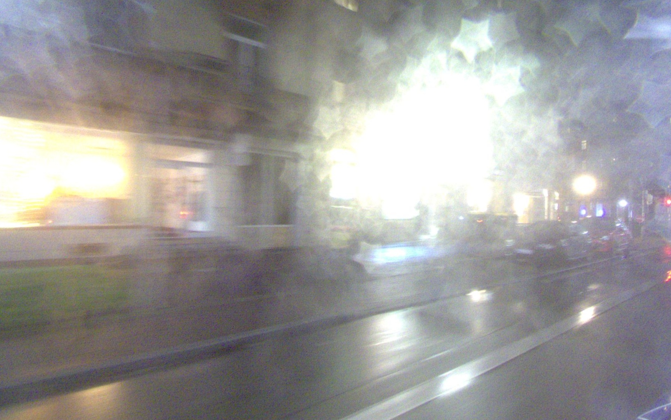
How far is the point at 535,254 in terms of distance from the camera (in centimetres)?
1345

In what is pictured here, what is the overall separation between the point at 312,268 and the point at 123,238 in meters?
5.01

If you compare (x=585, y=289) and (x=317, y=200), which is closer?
(x=585, y=289)

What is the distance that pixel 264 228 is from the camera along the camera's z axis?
13627 millimetres

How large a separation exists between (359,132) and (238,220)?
6.10m

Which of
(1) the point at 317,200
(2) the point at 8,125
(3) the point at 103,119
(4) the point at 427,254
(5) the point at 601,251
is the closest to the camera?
(2) the point at 8,125

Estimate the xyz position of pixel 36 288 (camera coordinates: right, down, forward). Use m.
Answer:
(-4.24, 1.07, 5.71)

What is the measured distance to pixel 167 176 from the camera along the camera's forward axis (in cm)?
1658

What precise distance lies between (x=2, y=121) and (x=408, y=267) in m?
10.2

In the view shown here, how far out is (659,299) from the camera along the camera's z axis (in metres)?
7.94

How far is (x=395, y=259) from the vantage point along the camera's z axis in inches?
467

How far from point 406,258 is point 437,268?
128 cm

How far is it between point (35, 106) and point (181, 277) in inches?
214

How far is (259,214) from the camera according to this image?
1346cm

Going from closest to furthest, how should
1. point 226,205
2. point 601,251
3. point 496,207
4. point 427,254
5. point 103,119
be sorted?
point 103,119, point 226,205, point 427,254, point 601,251, point 496,207

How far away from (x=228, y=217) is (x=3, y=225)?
5.45 metres

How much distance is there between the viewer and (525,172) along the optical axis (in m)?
25.3

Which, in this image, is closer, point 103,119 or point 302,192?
point 103,119

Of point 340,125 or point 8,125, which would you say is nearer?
point 8,125

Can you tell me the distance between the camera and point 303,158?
14.3 meters

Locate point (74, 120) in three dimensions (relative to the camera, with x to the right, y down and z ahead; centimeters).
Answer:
(-630, -207, 975)

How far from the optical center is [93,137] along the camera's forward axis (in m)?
11.4

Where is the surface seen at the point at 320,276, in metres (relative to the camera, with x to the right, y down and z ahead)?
(-0.32, 1.38, 8.94)
